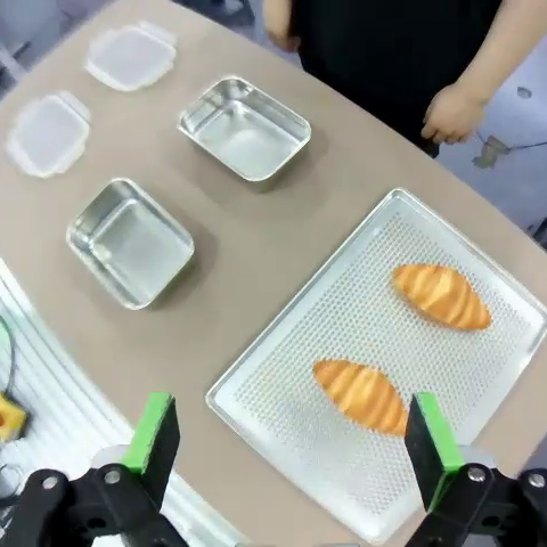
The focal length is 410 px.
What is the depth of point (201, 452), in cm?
51.0
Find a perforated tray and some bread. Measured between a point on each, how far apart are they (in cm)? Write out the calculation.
Perforated tray: pixel (348, 313), depth ≈ 54.5 cm
Bread: pixel (437, 290), depth ≈ 49.9 cm
Difference across the image ≈ 11.3 cm
Depth difference = 54.5 − 49.9 = 4.6 cm
Straight-line distance = √(difference across the image² + depth difference²) = √(11.3² + 4.6²) = 12.2 cm
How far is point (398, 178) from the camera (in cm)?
59.2
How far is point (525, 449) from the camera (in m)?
0.485
